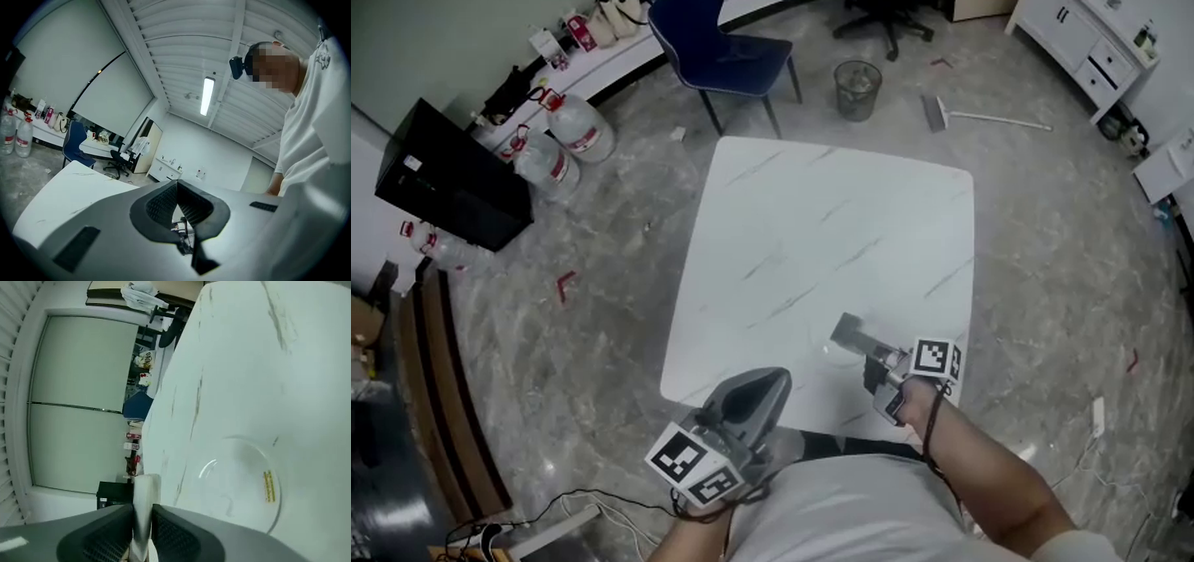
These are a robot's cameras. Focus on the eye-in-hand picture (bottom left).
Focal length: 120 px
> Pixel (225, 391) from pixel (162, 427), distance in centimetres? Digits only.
28
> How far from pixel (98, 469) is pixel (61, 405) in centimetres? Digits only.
152
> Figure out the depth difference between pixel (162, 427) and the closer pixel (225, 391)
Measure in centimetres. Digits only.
23
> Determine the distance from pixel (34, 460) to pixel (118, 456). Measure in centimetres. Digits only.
194
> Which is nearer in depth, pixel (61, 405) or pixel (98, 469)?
pixel (61, 405)
